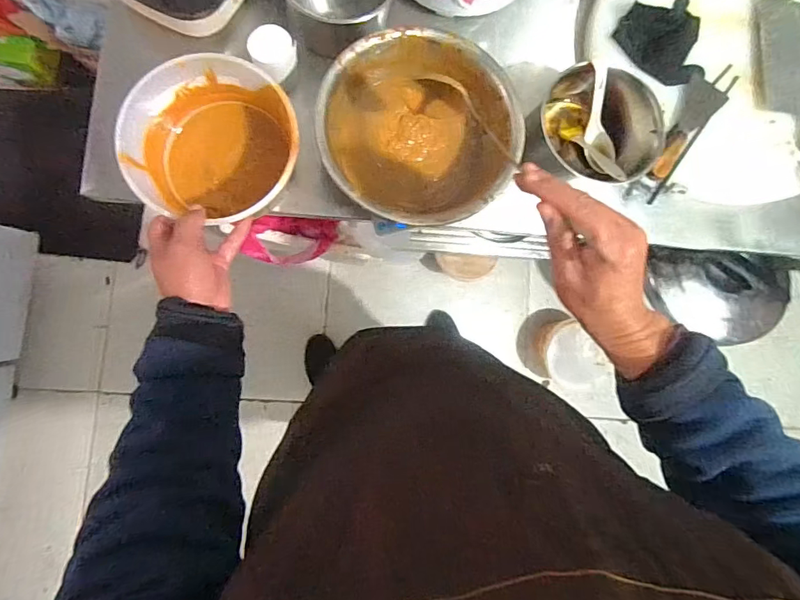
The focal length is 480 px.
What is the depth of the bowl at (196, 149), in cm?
55.2
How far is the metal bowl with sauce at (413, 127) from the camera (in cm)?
57.8
